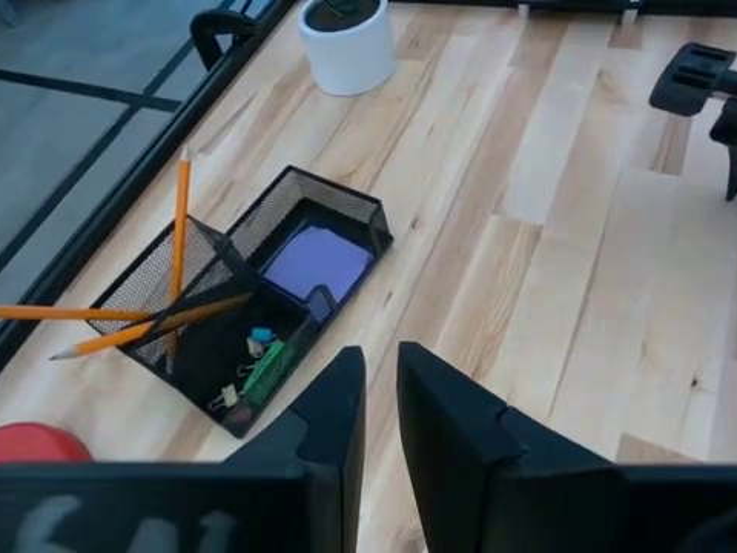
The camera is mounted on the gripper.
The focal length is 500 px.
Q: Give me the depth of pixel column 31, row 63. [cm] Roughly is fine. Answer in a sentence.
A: Pixel column 31, row 63 lies at roughly 249 cm from the camera.
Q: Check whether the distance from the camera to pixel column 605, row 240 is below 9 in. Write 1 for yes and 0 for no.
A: 0
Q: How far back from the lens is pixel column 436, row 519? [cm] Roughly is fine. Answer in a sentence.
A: Seen from the camera, pixel column 436, row 519 lies at a depth of 8 cm.
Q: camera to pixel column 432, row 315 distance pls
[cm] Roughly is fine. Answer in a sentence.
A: The distance from the camera to pixel column 432, row 315 is 39 cm.
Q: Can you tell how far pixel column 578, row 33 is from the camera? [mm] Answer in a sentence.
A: The camera sees pixel column 578, row 33 at a depth of 542 mm.
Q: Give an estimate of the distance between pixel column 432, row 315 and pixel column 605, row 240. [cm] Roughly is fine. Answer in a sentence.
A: The distance of pixel column 432, row 315 from pixel column 605, row 240 is about 15 cm.
